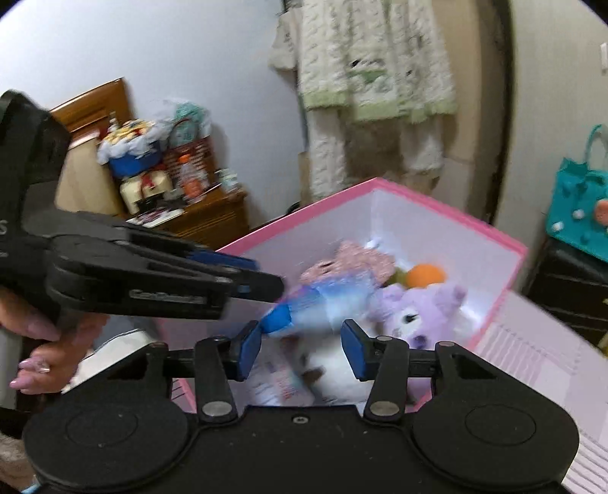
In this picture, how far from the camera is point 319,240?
Looks like 32.0 centimetres.
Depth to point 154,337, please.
I'd say 64.5 centimetres.
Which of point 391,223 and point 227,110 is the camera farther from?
It would be point 227,110.
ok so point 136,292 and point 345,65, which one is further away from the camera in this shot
point 345,65
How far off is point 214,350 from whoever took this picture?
I'd say 9.0 centimetres.
